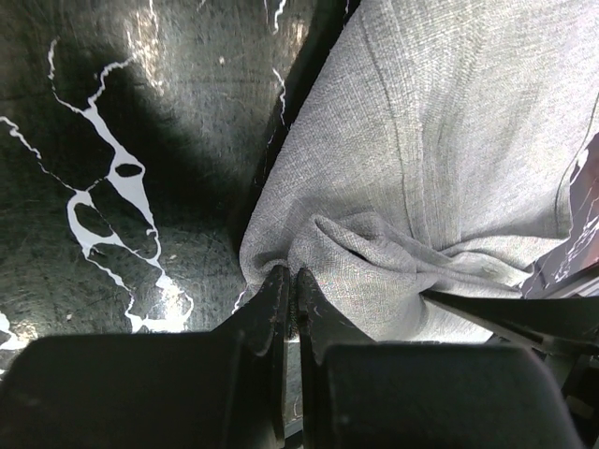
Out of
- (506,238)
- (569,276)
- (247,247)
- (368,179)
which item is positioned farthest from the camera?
(569,276)

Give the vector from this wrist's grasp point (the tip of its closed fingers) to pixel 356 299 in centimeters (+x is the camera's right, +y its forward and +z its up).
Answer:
(2.8, 2.3, -1.5)

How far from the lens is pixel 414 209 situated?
0.662ft

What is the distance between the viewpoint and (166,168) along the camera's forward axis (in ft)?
0.384

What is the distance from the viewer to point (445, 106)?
0.572ft

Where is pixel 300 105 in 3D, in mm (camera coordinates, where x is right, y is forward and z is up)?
(0, 131, 44)

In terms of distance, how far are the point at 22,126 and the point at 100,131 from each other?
0.018 meters

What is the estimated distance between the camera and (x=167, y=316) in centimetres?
14.8

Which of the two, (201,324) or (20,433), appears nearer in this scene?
(20,433)

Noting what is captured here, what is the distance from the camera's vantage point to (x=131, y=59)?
0.097 m

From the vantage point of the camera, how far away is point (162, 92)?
0.105m

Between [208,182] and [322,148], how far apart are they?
0.046m

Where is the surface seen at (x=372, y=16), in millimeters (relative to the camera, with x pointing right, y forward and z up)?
(25, 127, 74)

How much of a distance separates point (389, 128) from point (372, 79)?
0.084 ft

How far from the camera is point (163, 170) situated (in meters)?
0.117

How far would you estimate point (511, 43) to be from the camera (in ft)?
0.580

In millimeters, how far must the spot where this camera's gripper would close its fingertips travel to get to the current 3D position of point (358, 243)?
33

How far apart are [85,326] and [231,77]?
102 mm

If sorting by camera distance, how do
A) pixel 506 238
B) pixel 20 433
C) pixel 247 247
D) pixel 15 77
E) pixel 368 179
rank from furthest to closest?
pixel 506 238
pixel 368 179
pixel 247 247
pixel 15 77
pixel 20 433

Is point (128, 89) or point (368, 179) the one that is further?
point (368, 179)

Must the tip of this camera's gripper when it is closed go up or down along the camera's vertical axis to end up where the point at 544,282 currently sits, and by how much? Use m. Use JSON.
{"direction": "down", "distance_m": 0.044}

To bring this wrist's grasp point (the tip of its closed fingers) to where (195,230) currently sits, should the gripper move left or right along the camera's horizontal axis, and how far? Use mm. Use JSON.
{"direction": "left", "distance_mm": 37}

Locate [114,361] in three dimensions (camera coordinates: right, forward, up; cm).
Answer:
(-1.6, 3.2, -1.2)

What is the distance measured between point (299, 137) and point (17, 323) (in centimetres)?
11.3

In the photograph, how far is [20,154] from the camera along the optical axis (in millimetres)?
95

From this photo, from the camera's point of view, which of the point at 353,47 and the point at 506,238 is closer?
the point at 353,47
